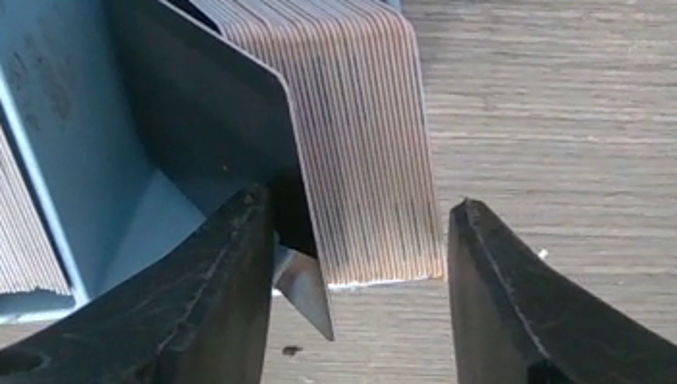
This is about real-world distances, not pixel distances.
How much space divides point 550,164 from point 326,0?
11.3 cm

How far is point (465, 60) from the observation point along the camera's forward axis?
0.219 m

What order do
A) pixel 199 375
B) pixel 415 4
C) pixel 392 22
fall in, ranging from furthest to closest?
pixel 415 4 > pixel 392 22 > pixel 199 375

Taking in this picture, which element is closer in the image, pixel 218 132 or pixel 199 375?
pixel 199 375

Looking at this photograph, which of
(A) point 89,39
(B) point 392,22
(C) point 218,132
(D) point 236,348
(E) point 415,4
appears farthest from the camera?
(E) point 415,4

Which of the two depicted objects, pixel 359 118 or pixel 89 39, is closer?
pixel 359 118

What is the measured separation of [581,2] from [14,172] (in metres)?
0.139

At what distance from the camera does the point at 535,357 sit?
7.6 centimetres

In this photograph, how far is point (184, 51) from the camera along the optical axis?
15.7cm

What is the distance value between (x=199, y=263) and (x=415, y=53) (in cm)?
5.2

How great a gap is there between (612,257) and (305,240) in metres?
0.136

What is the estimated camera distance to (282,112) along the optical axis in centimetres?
13.2

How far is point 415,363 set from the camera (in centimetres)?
28.0

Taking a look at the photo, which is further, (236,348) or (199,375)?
(236,348)

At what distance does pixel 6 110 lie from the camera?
0.160 m

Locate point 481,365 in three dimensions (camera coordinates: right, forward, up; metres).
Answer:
(0.017, 0.103, -0.021)

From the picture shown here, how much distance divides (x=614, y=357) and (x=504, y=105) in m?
0.156

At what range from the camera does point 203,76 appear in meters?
0.154

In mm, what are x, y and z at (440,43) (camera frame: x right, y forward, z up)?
(27, 217, 39)

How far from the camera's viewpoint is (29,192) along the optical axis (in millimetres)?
167

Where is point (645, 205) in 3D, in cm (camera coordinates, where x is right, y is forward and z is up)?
(8.9, 23.8, -0.4)

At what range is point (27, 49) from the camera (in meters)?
0.163
